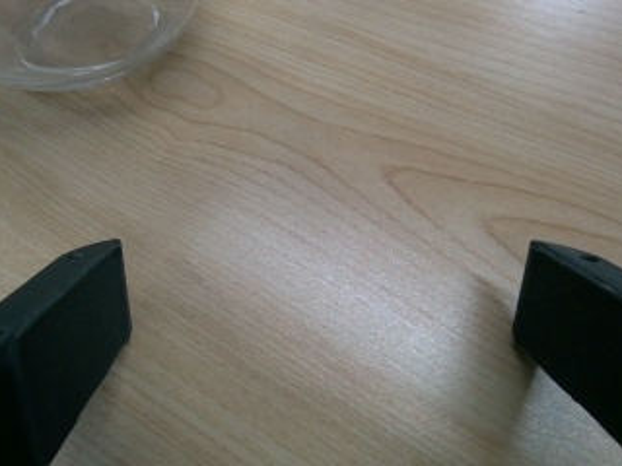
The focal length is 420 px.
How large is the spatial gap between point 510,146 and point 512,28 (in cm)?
4.9

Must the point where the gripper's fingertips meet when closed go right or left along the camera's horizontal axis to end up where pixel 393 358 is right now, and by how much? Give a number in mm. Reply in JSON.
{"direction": "right", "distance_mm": 17}

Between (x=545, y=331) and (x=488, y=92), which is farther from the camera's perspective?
(x=488, y=92)

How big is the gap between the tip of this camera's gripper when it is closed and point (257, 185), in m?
0.025

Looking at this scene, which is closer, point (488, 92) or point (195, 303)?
point (195, 303)

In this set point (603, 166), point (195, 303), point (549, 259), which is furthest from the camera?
point (603, 166)

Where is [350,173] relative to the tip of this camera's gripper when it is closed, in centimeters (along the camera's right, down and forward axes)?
(0.9, -2.3, 0.4)

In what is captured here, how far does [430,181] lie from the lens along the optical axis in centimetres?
11.7

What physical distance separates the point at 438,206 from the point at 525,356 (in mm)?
41

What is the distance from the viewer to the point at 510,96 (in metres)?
0.131

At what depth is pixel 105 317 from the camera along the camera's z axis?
73 mm

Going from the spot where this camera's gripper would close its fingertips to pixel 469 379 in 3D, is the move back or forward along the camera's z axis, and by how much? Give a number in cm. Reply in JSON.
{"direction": "back", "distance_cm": 1.7}

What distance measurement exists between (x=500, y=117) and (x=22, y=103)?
5.63 inches

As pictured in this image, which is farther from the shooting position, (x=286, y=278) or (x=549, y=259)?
(x=286, y=278)

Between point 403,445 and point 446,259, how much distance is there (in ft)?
0.145

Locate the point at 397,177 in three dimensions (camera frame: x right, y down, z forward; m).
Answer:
(0.023, -0.015, 0.117)

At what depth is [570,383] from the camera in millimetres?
76

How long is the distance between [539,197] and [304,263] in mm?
66

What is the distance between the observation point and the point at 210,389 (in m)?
0.091

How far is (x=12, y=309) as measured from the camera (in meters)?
0.057

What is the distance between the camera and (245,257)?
10.5 cm

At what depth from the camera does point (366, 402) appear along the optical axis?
0.302 ft

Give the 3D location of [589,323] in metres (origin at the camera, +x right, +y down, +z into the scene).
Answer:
(0.045, 0.015, 0.071)

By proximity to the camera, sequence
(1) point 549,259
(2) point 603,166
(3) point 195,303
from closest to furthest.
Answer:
(1) point 549,259 → (3) point 195,303 → (2) point 603,166

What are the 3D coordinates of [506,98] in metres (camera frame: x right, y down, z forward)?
(0.058, -0.041, 0.131)

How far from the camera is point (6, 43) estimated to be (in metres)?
0.127

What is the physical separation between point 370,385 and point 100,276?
60 mm
